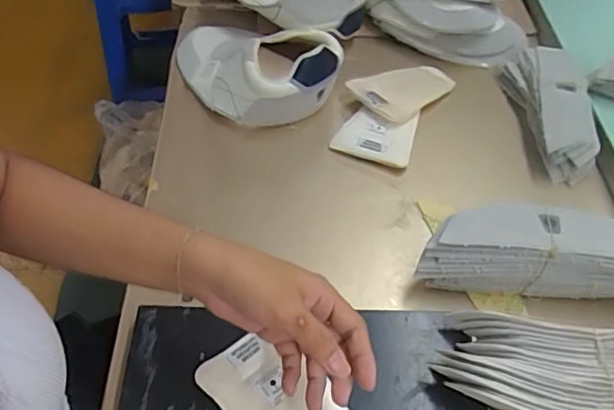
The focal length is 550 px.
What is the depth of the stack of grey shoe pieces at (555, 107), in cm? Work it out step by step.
Opposite edges: (526, 48), (590, 172)
True size ≈ 16.9 cm
Size in the image = √((590 - 526)² + (172 - 48)²) = 140 px
Depth = focal length × true size / size in the image = 550 × 16.9 / 140 = 66.4 cm
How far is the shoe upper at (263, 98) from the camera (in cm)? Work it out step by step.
Opposite edges: (175, 57), (343, 62)
True size ≈ 21.7 cm
Size in the image = √((343 - 175)² + (62 - 57)²) = 168 px
Depth = focal length × true size / size in the image = 550 × 21.7 / 168 = 71.0 cm
